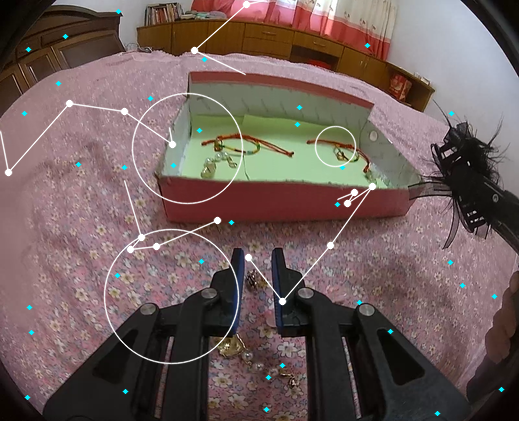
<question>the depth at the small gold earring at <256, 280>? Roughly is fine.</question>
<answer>14 cm.</answer>
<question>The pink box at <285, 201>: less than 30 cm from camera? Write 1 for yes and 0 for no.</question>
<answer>1</answer>
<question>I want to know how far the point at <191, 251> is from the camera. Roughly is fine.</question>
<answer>14 cm.</answer>
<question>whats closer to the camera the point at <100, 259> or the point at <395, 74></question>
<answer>The point at <100, 259>.</answer>
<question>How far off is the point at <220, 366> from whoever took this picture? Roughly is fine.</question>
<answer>9 cm.</answer>
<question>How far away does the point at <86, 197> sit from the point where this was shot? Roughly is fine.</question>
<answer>15 cm.</answer>
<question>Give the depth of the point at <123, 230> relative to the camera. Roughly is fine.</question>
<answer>14 cm.</answer>
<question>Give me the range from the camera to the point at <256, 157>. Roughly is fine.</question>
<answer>22 cm.</answer>
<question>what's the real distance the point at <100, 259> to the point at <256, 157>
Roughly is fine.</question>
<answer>19 cm.</answer>
